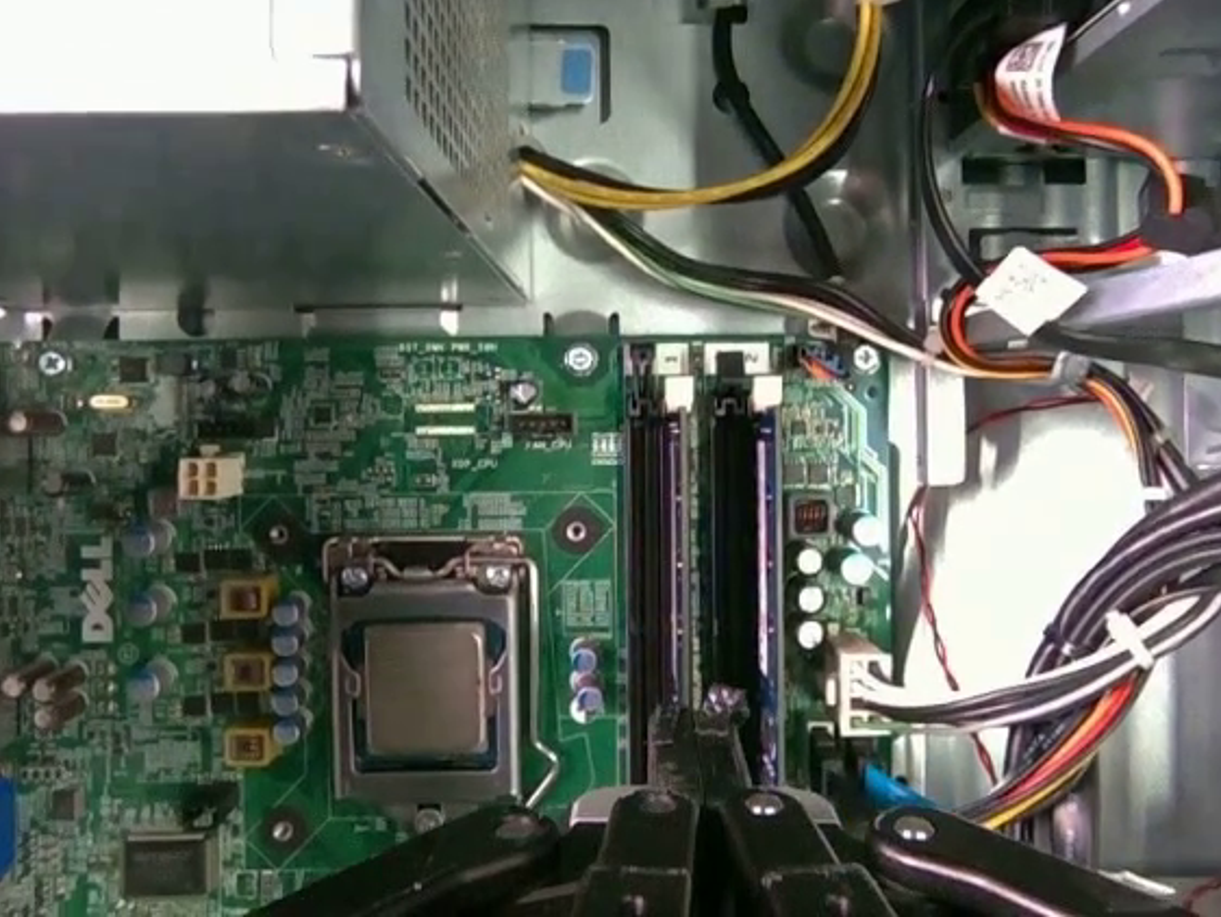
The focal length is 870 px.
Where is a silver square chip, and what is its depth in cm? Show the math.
Location: (422, 668)
Edge pixels: (425, 624), (425, 755)
Size in pixels = 755 - 624 = 131 px
Actual size: about 3.2 cm
Depth = focal length * actual size / size in pixels = 870 * 3.2 / 131 = 21.3 cm
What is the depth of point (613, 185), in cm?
19.8
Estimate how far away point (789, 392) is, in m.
0.221
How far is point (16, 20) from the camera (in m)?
0.076
